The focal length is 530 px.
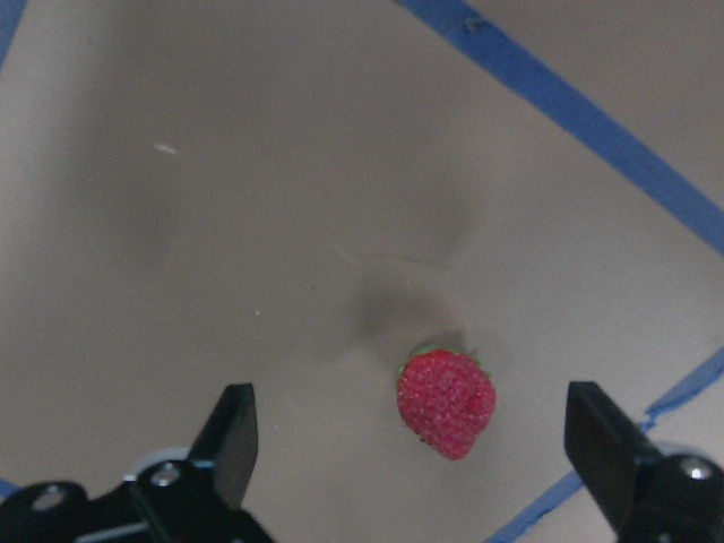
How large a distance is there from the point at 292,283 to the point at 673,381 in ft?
0.444

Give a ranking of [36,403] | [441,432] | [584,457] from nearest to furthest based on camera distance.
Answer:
[584,457] → [441,432] → [36,403]

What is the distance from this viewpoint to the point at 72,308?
0.171 metres

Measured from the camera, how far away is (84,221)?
0.158m

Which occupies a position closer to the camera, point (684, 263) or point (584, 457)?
point (584, 457)

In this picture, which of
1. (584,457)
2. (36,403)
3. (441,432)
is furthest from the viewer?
(36,403)

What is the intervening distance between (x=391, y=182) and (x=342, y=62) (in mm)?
35

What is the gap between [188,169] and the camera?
151 mm

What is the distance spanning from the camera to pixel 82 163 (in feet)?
0.492

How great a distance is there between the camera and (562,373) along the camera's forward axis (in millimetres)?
182

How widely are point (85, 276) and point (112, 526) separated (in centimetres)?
9.4

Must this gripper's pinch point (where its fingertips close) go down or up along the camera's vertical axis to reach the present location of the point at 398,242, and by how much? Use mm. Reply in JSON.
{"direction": "up", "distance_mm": 47}

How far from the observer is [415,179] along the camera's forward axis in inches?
5.96

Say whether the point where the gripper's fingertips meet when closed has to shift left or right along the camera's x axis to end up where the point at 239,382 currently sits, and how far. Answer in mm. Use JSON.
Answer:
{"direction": "left", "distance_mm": 57}

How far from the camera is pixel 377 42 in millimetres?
136

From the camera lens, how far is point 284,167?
0.493 ft

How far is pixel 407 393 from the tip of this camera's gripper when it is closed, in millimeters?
6

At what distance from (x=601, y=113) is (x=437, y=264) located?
6.2 centimetres

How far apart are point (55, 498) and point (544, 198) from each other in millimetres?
137

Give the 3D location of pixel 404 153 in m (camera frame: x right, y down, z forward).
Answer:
(0.009, -0.033, 0.148)

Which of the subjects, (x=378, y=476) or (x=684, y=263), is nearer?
(x=684, y=263)

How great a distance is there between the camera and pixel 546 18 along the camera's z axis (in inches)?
5.24

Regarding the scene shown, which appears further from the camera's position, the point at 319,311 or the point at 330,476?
the point at 330,476

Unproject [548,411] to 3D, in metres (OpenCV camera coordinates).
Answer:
(0.063, 0.051, 0.189)

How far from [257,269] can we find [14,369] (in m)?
0.096

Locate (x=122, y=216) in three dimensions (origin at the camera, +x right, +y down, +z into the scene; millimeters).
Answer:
(-74, -16, 157)

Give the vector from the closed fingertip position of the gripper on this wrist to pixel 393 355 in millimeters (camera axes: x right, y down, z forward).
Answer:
(-4, -10, 20)
